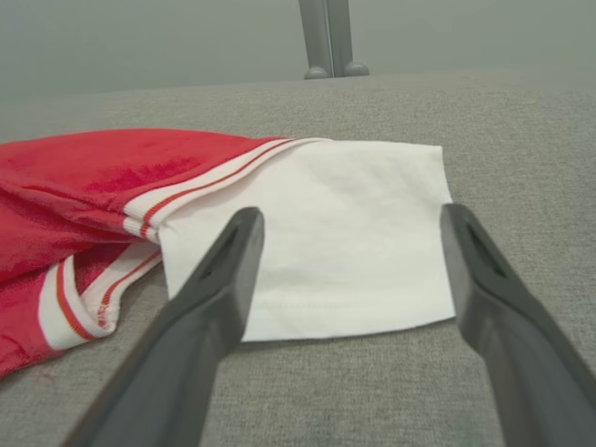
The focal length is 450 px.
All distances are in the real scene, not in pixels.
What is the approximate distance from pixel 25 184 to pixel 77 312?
0.06 m

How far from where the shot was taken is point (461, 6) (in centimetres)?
51.5

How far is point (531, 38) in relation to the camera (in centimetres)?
53.2

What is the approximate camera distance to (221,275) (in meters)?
0.09

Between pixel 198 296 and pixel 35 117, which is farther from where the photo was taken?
pixel 35 117

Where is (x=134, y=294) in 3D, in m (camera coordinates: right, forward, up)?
(-0.073, 0.211, -0.032)

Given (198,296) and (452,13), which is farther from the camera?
(452,13)

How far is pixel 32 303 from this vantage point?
0.652 feet

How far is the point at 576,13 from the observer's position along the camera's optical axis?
0.51 m

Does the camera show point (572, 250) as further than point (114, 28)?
No

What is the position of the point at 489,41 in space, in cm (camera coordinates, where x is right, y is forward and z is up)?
(24.5, 53.9, 23.2)

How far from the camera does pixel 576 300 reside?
172mm

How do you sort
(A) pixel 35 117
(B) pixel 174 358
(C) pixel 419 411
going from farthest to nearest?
(A) pixel 35 117
(C) pixel 419 411
(B) pixel 174 358

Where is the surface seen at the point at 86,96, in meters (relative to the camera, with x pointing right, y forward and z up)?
(-0.189, 0.407, 0.113)

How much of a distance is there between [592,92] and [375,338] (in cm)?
24.7

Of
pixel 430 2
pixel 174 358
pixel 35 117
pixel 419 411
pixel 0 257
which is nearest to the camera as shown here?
pixel 174 358

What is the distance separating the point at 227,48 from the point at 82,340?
472mm

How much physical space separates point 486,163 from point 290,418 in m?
0.17

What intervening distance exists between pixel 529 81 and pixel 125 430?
0.34 metres

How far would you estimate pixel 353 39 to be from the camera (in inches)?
21.99

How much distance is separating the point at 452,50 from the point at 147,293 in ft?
1.65

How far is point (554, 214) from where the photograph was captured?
207 millimetres

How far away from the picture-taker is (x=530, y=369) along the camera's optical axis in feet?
0.22
